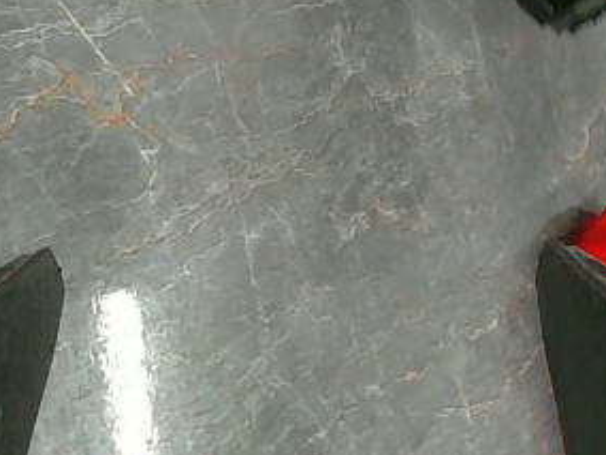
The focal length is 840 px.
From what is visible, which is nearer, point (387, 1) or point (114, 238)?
point (114, 238)

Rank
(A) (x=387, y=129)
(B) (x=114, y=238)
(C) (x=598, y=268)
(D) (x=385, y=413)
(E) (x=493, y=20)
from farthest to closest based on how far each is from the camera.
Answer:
(E) (x=493, y=20) > (A) (x=387, y=129) > (D) (x=385, y=413) > (B) (x=114, y=238) > (C) (x=598, y=268)

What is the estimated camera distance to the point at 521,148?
1.853 feet

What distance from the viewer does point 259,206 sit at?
0.374 meters

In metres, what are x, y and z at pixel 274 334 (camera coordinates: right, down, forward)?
(-0.013, 0.046, 0.371)

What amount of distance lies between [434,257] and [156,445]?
208 millimetres

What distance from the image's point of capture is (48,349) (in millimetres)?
146

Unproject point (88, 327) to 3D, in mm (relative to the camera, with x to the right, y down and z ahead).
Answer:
(-77, 35, 302)

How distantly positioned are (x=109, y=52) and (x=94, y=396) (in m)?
0.130

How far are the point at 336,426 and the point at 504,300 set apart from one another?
174 mm

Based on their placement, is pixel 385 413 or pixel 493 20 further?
pixel 493 20

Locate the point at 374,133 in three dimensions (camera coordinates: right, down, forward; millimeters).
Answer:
(38, -50, 443)

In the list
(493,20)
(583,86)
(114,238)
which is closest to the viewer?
(114,238)

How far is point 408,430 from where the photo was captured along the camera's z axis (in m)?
0.431

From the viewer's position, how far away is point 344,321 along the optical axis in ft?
1.335

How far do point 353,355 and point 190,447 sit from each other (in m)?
0.106

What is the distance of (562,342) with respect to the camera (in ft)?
0.444

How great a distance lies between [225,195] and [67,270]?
0.084 m

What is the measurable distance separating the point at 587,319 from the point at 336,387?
0.919 feet

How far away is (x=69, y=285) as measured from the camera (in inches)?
11.78

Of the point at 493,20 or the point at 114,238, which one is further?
the point at 493,20

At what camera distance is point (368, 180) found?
1.427 ft

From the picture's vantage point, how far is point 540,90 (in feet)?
1.970
